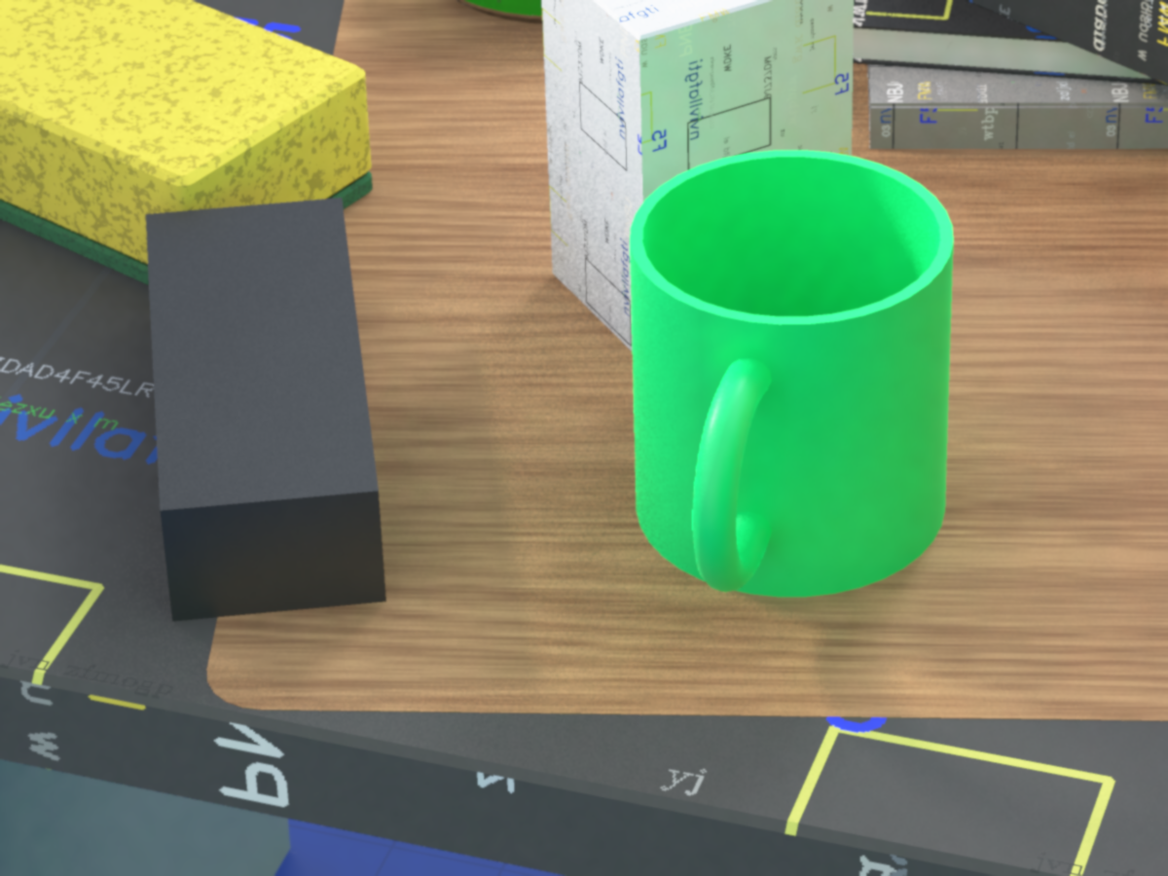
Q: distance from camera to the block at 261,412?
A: Approximately 37.7 inches.
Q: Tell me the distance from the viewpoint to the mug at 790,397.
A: Approximately 36.0 inches.
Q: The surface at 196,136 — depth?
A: Approximately 41.4 inches.
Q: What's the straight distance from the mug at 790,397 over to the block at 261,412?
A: Approximately 5.2 inches.
